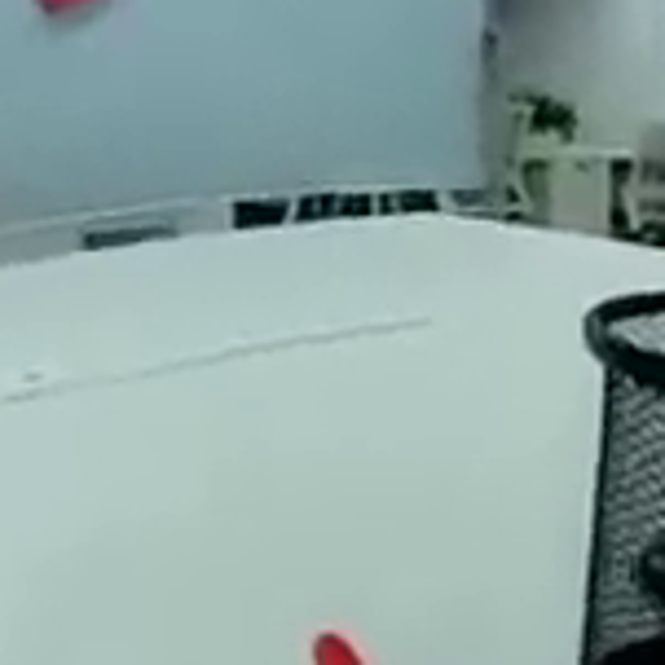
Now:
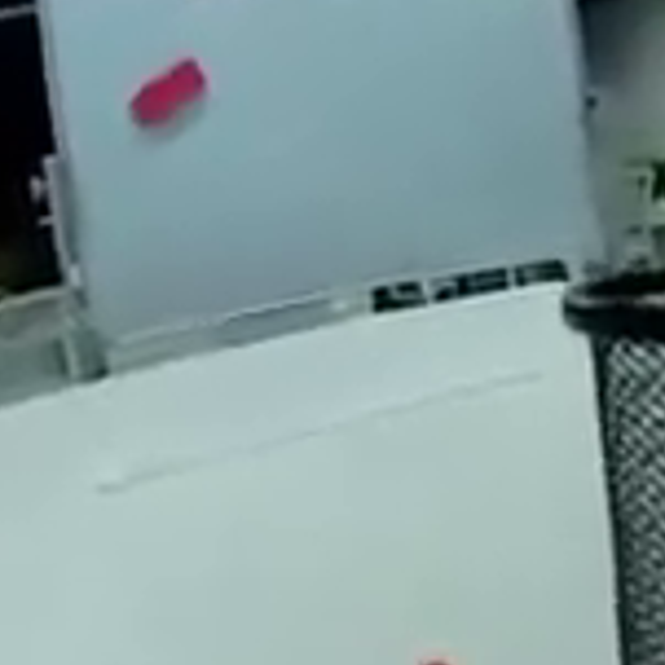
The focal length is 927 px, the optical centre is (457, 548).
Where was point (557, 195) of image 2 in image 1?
[445, 127]
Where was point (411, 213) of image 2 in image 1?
[294, 128]
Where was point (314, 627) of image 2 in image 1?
[242, 579]
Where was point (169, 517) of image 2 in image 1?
[68, 439]
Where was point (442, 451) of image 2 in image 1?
[343, 394]
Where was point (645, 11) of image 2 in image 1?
out of view
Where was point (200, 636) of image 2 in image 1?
[124, 579]
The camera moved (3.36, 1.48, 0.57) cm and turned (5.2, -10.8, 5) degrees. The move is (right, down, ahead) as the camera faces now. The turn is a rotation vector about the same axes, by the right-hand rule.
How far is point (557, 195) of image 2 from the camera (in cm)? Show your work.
In image 1: (445, 127)
Lens distortion: too large to triangulate
Estimated depth ≈ 151.5 cm
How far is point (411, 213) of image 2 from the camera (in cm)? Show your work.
In image 1: (294, 128)
Lens distortion: too large to triangulate
Estimated depth ≈ 141.9 cm
